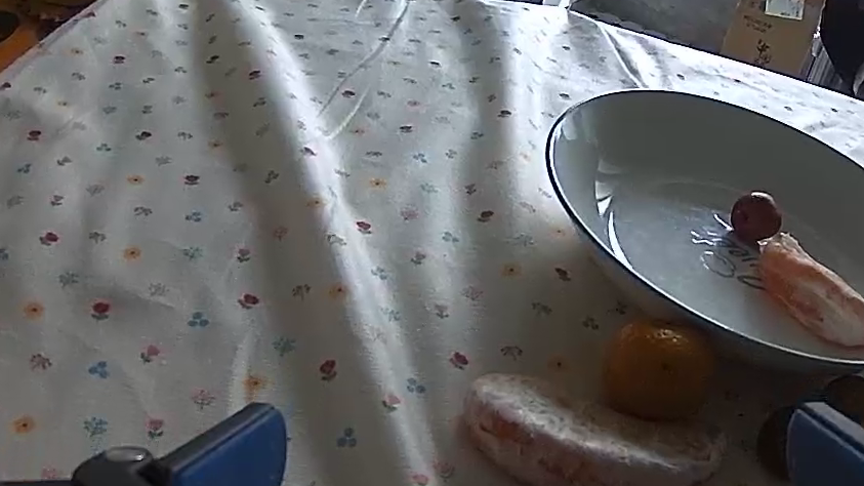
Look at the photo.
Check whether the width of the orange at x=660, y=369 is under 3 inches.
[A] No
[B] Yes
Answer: [B]
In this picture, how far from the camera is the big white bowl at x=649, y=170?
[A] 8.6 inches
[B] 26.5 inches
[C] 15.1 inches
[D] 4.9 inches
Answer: [C]
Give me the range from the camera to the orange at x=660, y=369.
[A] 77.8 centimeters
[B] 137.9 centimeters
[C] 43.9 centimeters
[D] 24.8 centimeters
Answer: [D]
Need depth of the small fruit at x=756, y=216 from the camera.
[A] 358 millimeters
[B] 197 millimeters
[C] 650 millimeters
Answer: [A]
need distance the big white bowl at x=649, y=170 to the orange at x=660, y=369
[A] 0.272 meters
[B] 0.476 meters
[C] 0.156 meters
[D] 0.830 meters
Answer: [C]
